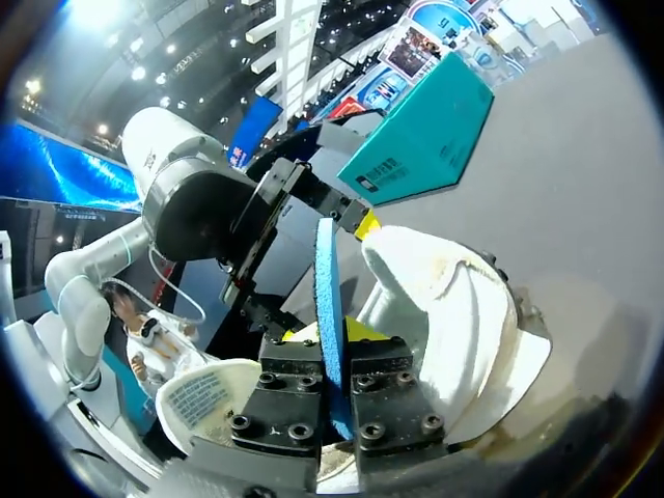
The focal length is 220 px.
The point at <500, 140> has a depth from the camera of 23.7 cm.
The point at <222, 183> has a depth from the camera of 12.3 cm.
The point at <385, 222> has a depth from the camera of 47.1 cm.
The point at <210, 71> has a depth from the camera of 366.3 cm.
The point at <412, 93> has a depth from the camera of 26.8 cm.
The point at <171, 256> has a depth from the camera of 11.1 cm.
